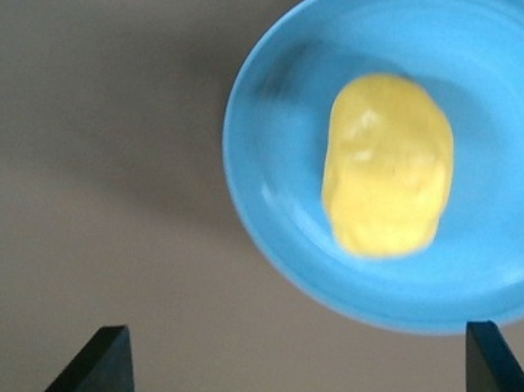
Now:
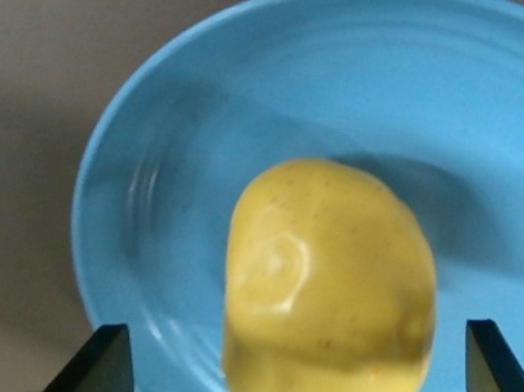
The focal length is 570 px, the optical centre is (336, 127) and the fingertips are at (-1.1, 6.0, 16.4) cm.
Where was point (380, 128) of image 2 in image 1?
[419, 59]
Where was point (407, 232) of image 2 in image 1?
[438, 116]
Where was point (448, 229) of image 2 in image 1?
[460, 120]
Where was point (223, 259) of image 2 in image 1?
[325, 135]
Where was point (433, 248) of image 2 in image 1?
[452, 128]
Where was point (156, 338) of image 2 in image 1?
[268, 203]
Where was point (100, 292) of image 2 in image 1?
[239, 172]
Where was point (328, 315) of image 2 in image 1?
[394, 156]
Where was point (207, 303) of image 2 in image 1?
[302, 178]
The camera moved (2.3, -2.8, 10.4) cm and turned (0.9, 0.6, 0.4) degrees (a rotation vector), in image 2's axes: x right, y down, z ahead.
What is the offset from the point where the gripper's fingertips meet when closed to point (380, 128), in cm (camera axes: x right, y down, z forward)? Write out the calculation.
Same point in image 1: (419, 59)
Lens distortion: small
Without the rotation = (419, 59) rotated by (-0.9, -0.6, -0.4) degrees = (412, 68)
Parallax in y = 68 - 128 = -60 px
Pixels from centre = 68 - 127 = -59 px
Depth = (focal length × move down - pixels from centre × move ahead) / parallax = (570 × (-2.8) - (-59) × 10.4) / (-60) = (-1596 - (-613.6)) / (-60) = -982.4 / (-60) = 16.4 cm
Right of the camera = (x - centre x) × depth / focal length = (380 - 336) × 16.4 / 570 = 1.3 cm
Down from the camera = (y - centre y) × depth / focal length = (128 - 127) × 16.4 / 570 = 0.0 cm
Offset = (right, down, depth) - fingertips = (1.3, 0.0, 16.4) - (-1.1, 6.0, 16.4) = (2.4, -6.0, 0.0) cm
Between the fingers? no
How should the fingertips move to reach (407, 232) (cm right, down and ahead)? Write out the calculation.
Same point in image 1: (438, 116)
Lens distortion: small
Without the rotation = (438, 116) rotated by (-0.9, -0.6, -0.4) degrees = (432, 124)
Parallax in y = 124 - 232 = -108 px
Pixels from centre = 124 - 127 = -3 px
Depth = (focal length × move down - pixels from centre × move ahead) / parallax = (570 × (-2.8) - (-3) × 10.4) / (-108) = (-1596 - (-31.2)) / (-108) = -1564.8 / (-108) = 14.5 cm
Right of the camera = (x - centre x) × depth / focal length = (407 - 336) × 14.5 / 570 = 1.8 cm
Down from the camera = (y - centre y) × depth / focal length = (232 - 127) × 14.5 / 570 = 2.7 cm
Offset = (right, down, depth) - fingertips = (1.8, 2.7, 14.5) - (-1.1, 6.0, 16.4) = (2.9, -3.3, -1.9) cm
Between the fingers? no
